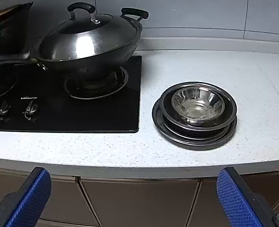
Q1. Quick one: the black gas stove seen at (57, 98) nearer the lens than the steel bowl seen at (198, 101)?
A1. No

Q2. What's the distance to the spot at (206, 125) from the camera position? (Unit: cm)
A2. 45.9 cm

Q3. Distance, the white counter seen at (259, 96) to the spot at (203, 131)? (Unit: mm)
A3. 274 mm

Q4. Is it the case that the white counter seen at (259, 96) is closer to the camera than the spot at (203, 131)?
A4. No

